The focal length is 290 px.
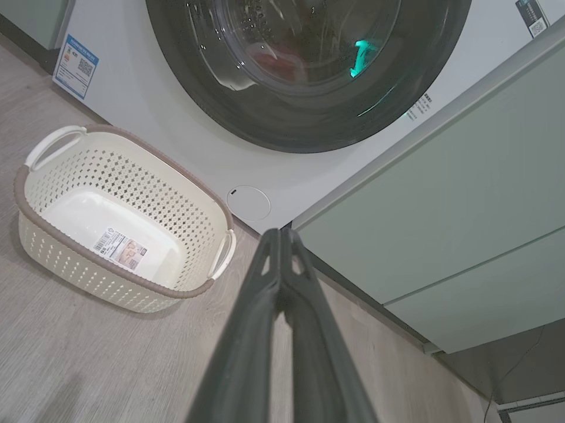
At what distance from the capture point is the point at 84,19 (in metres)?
0.51

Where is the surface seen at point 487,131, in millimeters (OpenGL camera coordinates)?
(385, 150, -520)

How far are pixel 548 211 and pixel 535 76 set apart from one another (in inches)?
13.00

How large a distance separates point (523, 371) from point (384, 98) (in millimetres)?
1296

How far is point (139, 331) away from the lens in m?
0.49

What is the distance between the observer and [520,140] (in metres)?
0.52

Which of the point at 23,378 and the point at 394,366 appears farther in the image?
the point at 394,366

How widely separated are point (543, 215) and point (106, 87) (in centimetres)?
99.7

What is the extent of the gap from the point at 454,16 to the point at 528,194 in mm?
427

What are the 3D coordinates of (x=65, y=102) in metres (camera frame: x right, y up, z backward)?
(-0.486, 0.245, -0.635)

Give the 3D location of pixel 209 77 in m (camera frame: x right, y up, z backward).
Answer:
(-0.130, 0.239, -0.508)

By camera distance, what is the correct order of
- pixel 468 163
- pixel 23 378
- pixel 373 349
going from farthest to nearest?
pixel 373 349
pixel 468 163
pixel 23 378

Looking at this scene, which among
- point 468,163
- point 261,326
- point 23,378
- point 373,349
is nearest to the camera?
point 261,326

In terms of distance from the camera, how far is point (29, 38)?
56.0 cm

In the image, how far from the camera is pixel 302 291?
0.257ft

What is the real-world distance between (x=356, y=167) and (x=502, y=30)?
325 millimetres

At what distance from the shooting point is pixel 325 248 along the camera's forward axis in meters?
0.80

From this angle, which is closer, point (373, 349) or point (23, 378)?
point (23, 378)

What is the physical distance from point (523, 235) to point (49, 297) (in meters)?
0.96

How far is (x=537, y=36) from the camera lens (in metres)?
0.42

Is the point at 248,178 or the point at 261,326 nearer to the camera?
the point at 261,326

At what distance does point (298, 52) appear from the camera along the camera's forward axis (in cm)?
50.6

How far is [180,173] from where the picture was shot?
54.8 cm
